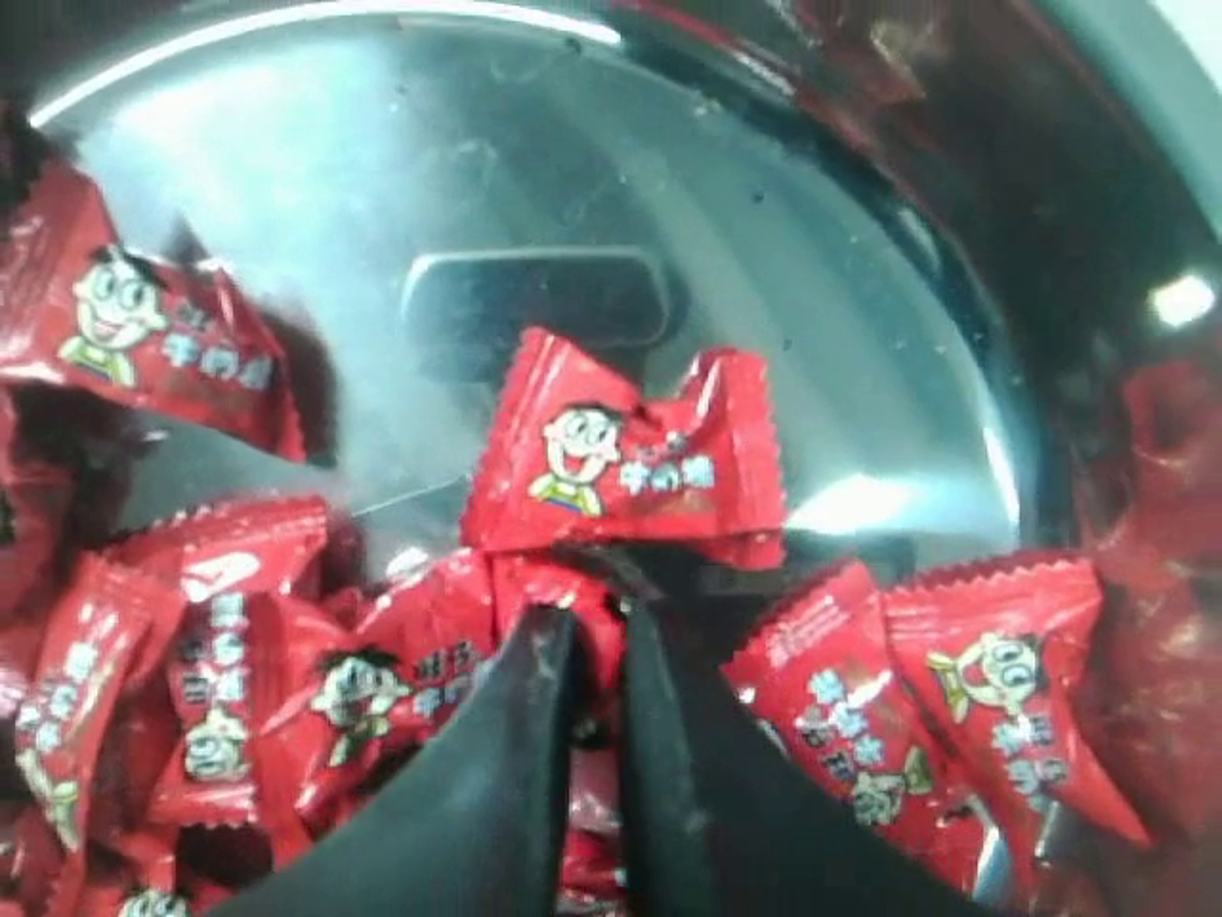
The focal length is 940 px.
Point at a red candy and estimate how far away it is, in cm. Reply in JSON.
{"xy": [587, 459], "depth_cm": 11.3}
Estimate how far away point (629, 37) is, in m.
0.13
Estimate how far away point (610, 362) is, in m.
0.13
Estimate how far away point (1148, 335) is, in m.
0.11
